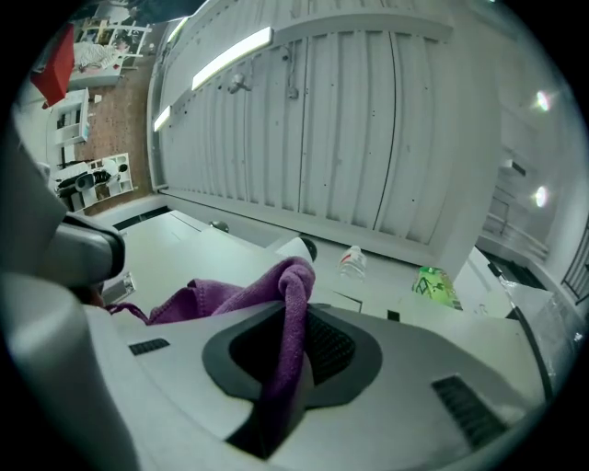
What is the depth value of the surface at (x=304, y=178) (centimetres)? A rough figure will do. 120 centimetres
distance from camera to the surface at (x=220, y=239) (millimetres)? 214 millimetres
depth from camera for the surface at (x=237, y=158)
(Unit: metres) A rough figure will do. 1.47 metres
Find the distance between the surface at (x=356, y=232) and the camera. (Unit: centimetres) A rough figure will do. 106 centimetres
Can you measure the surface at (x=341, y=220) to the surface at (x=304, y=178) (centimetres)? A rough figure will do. 51 centimetres
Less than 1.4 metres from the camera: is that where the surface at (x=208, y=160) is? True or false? false
